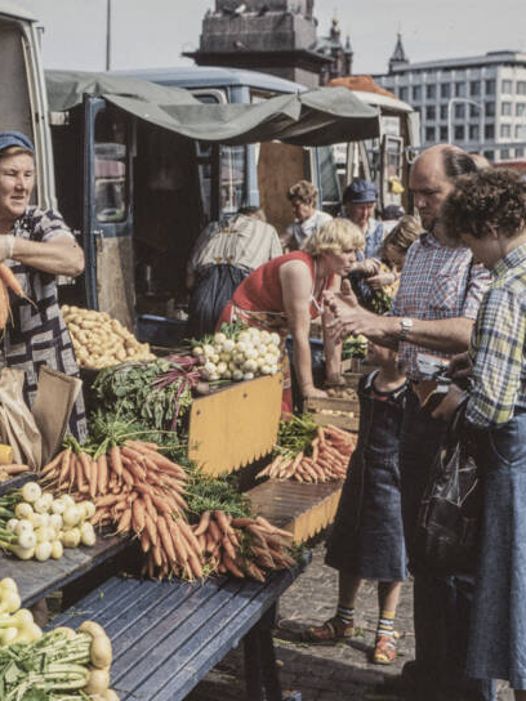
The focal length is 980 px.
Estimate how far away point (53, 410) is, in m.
4.094
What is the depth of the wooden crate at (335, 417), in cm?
684.8
